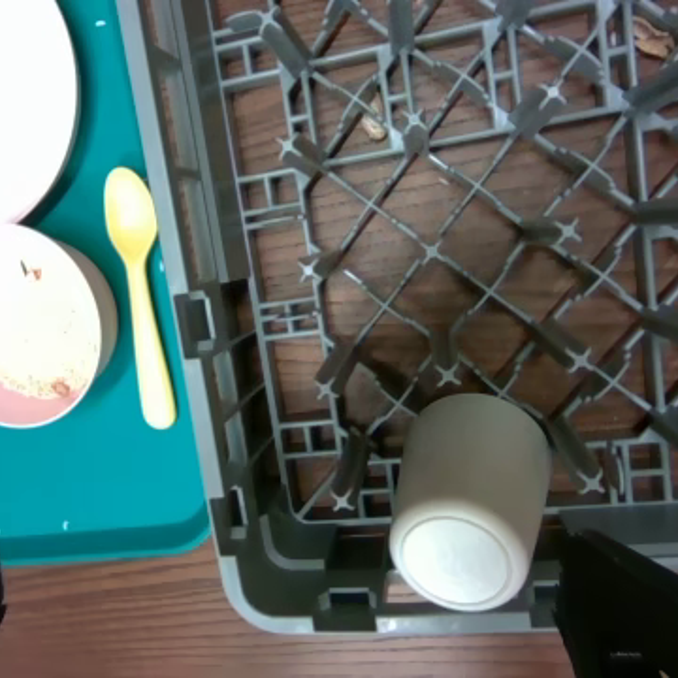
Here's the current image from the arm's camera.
Q: From the camera's view, to reach the grey rack near x=556, y=262, which way must the teal tray near x=83, y=486 travel horizontally?
A: right
Q: Horizontally in the photo, is the path from the white cup to the teal tray near x=83, y=486 to the right or to the left?
A: left
Q: Considering only width, is the white cup too wide to pass between fingers opened to 4 centimetres? Write 1 for yes and 0 for no.
A: 1
Q: Would carrying the teal tray near x=83, y=486 to the white cup move it farther from the camera or closer to the camera?
A: closer
Q: To reach the teal tray near x=83, y=486, which vertical direction in the picture must the grey rack near x=556, y=262 travel?
A: down
